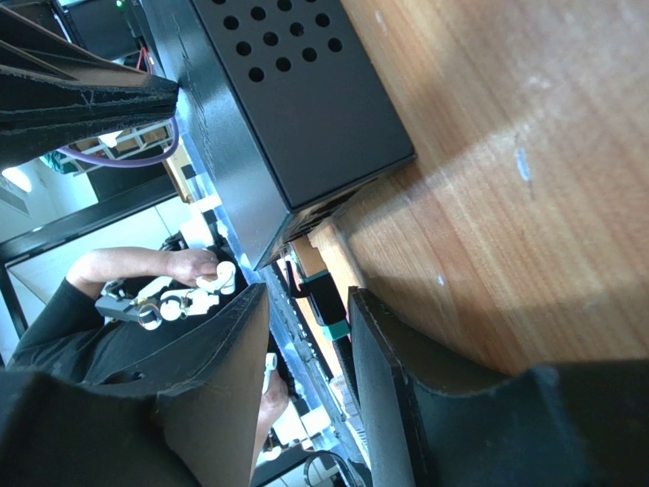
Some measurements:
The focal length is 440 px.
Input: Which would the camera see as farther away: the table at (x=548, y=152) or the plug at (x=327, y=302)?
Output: plug
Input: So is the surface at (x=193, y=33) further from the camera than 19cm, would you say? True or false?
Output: False
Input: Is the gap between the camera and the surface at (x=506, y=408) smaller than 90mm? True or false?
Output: True
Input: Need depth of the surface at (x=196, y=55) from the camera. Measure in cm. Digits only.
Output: 8.9
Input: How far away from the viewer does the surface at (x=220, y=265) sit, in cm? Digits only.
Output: 98.6
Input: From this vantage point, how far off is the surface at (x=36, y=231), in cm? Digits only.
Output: 391.8
